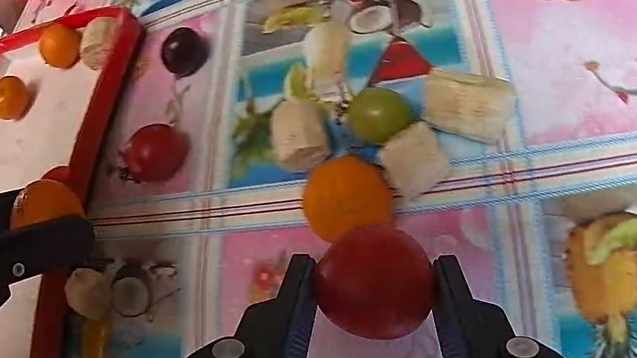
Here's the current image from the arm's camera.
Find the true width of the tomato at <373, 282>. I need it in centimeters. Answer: 3.1 cm wide.
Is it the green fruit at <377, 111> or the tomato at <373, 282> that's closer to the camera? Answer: Going with the tomato.
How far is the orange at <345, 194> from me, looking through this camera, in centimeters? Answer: It's about 16.2 cm away.
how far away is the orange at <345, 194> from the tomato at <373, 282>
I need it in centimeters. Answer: Looks like 6.1 cm.
